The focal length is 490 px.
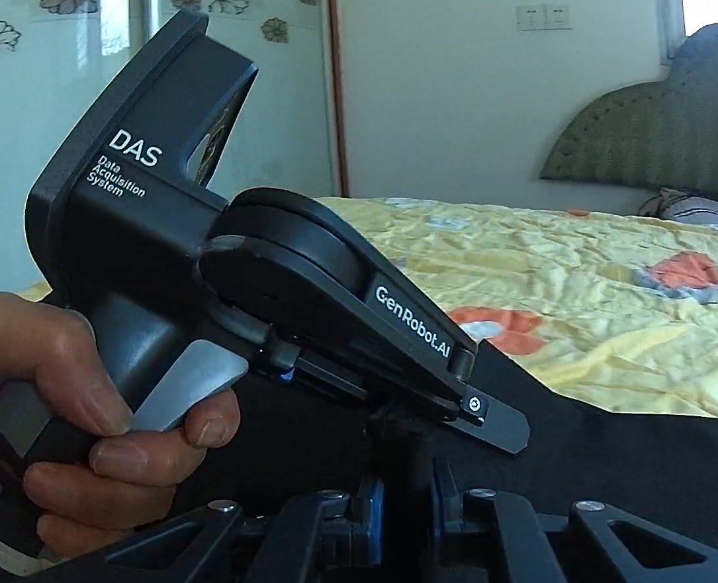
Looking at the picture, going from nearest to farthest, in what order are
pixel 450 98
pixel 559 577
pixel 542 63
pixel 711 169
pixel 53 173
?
pixel 559 577
pixel 53 173
pixel 711 169
pixel 542 63
pixel 450 98

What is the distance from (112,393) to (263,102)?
149.3 centimetres

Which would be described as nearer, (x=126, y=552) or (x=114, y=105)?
(x=126, y=552)

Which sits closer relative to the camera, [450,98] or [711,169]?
[711,169]

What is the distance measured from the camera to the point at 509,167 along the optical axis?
60.89 inches

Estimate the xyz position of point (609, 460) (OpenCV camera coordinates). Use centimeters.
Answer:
(10.1, 6.7, 17.2)

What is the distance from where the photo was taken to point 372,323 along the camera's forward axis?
5.02 inches

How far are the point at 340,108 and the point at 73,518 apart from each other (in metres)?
1.820

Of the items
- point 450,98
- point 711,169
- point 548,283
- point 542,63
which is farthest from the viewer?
point 450,98

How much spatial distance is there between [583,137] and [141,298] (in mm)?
1508

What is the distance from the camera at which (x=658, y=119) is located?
1213 mm

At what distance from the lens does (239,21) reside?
4.310 ft

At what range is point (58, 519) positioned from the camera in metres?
0.116

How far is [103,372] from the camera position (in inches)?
4.82

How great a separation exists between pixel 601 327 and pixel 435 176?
142.9 centimetres

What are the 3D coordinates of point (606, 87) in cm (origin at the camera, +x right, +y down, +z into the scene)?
(73.6, -65.6, 129.7)

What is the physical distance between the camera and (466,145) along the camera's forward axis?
5.265ft

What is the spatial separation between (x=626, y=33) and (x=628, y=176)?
1.536 feet

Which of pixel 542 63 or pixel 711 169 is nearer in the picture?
pixel 711 169

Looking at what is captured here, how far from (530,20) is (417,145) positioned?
59.9cm

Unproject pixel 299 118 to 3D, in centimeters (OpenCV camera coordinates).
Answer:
(-21.1, -59.8, 162.6)

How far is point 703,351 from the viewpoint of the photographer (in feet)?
0.951

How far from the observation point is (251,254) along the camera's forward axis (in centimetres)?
11.2
